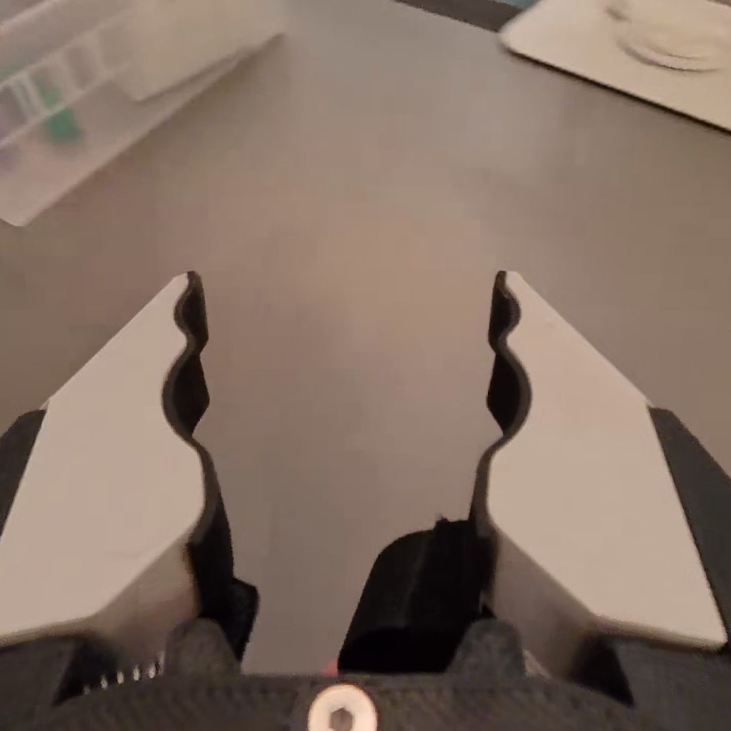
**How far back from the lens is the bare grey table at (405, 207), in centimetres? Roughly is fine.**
About 33 cm.

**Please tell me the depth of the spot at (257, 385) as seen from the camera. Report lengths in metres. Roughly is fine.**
About 0.27 m.

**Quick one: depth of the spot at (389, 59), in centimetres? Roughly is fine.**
About 42 cm.

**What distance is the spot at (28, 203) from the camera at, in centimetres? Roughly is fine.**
About 32 cm.

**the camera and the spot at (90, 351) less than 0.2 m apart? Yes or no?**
No.

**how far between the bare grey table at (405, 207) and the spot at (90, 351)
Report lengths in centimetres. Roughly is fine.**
About 19 cm.

